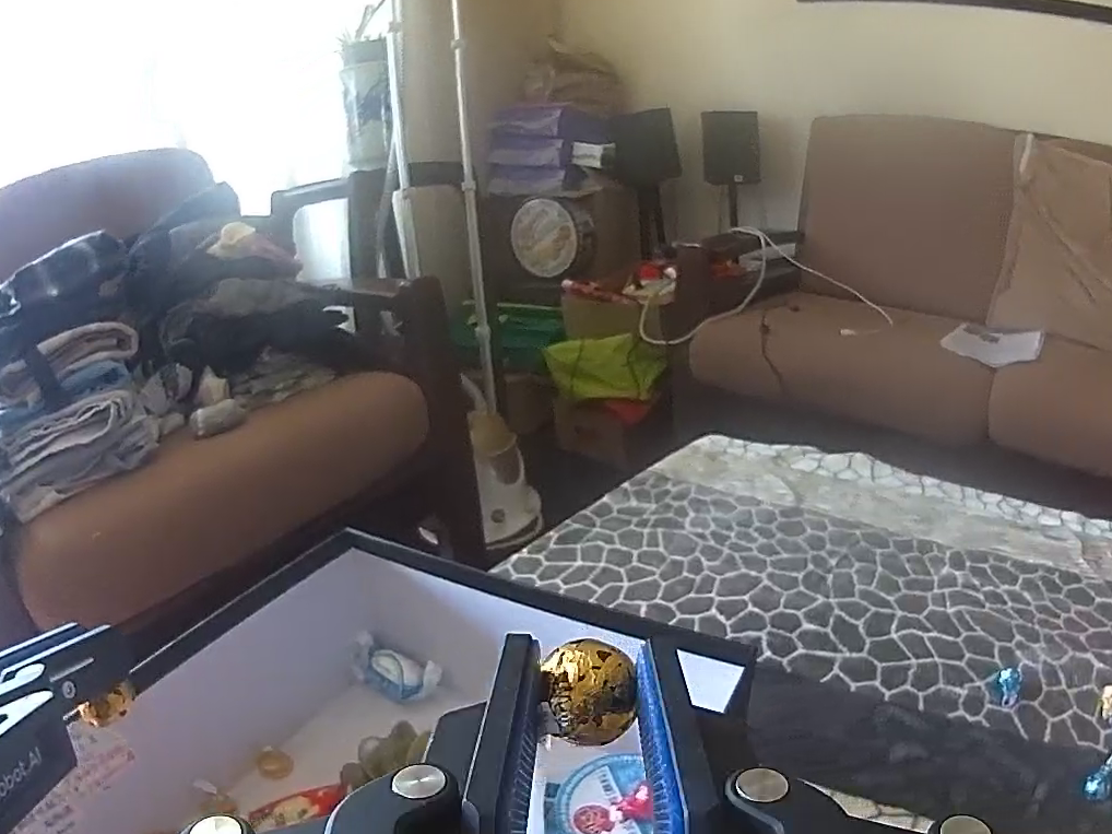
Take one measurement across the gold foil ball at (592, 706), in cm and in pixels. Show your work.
Actual span ≈ 2.1 cm
Opposite edges: (584, 638), (597, 746)
Span in pixels = sqrt((597 - 584)^2 + (746 - 638)^2) = 109 px
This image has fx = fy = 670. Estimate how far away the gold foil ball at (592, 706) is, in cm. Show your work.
Depth = focal length * actual span / span in pixels = 670 * 2.1 / 109 = 12.9 cm
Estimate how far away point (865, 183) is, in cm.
152.5
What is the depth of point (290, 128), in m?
1.366
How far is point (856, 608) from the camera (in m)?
0.513
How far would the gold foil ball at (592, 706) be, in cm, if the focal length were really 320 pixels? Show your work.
Depth = focal length * actual span / span in pixels = 320 * 2.1 / 109 = 6.2 cm
